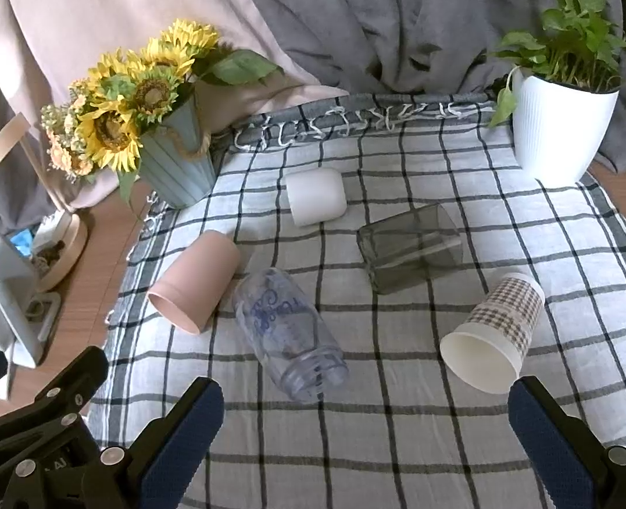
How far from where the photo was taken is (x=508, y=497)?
20.1 cm

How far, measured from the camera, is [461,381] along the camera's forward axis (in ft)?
0.910

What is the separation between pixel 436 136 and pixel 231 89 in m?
0.334

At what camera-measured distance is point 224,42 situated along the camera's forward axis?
466mm

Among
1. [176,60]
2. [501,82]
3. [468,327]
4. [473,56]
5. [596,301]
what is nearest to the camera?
[468,327]

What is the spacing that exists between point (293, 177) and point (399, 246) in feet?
0.508

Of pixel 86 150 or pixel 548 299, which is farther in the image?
pixel 86 150

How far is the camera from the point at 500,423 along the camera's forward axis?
0.243m

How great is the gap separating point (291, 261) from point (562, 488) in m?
0.371

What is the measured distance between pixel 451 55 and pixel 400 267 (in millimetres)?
325

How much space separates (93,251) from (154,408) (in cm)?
37.0

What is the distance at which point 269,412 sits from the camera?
0.308 meters

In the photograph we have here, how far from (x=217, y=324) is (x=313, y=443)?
173 millimetres

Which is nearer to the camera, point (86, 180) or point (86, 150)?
point (86, 150)

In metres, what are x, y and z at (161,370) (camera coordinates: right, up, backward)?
(-0.176, -0.126, -0.367)

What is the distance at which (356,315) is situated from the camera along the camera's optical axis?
1.143 ft

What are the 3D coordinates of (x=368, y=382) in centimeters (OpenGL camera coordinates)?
(4.7, -11.4, -30.2)

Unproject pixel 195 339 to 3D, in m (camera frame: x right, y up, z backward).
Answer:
(-0.134, -0.093, -0.381)

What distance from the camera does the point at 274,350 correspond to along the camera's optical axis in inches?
10.98

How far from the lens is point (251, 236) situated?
0.461 meters

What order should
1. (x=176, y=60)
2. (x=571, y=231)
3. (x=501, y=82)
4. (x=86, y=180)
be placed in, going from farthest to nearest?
(x=86, y=180) → (x=501, y=82) → (x=176, y=60) → (x=571, y=231)

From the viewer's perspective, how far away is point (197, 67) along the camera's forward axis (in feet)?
1.474

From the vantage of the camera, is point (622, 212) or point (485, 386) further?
point (622, 212)
